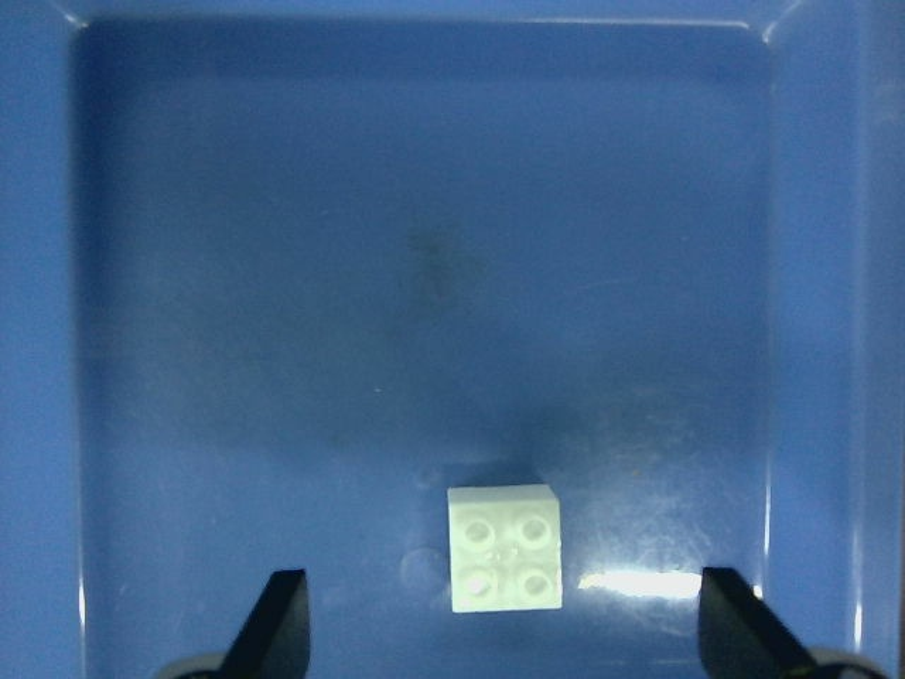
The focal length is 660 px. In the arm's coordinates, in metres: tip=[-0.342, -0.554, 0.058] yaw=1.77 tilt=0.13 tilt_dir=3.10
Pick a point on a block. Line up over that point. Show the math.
Block: pixel (504, 526)
Spot straight below the gripper: (494, 535)
Gap right in the image ≈ 0.003 m
Gap up in the image ≈ 0.003 m
Image right, in the arm's axes = (cos(yaw), sin(yaw)) = (cos(1.77), sin(1.77)) = (-0.198, 0.980)
Image up, in the arm's axes = (-sin(yaw), cos(yaw)) = (-0.980, -0.198)
Move = gap right · image right + gap up · image up = 0.003 · (-0.198, 0.980) + 0.003 · (-0.980, -0.198) = (-0.004, 0.002) m
Target = tip + move = (-0.342, -0.554) + (-0.004, 0.002) = (-0.346, -0.552) m
Distance to move = √((-0.004)² + 0.002²) = 0.004 m
Lined up to begin with (within 0.02 m)? 0.004 < 0.02, so yes
